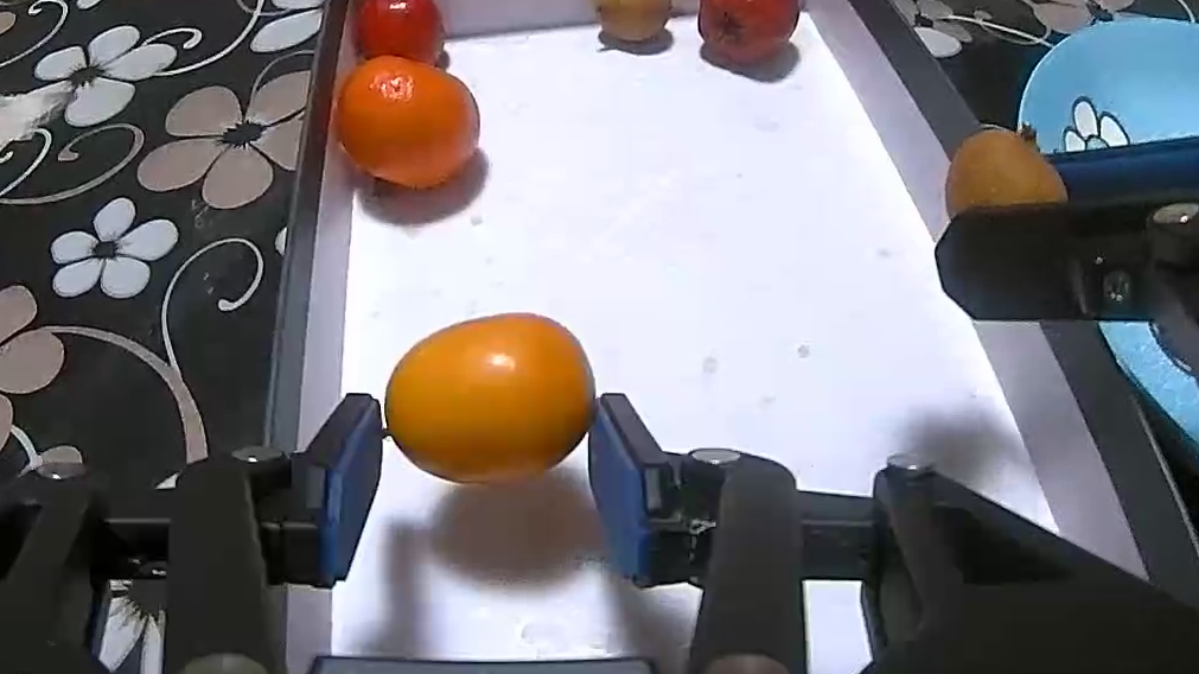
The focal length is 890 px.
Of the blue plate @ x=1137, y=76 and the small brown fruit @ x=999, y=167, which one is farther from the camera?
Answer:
blue plate
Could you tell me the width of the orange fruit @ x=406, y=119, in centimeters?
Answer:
4.1
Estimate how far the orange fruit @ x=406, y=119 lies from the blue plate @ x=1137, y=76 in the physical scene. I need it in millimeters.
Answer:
250
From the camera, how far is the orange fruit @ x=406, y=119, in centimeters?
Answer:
24.2
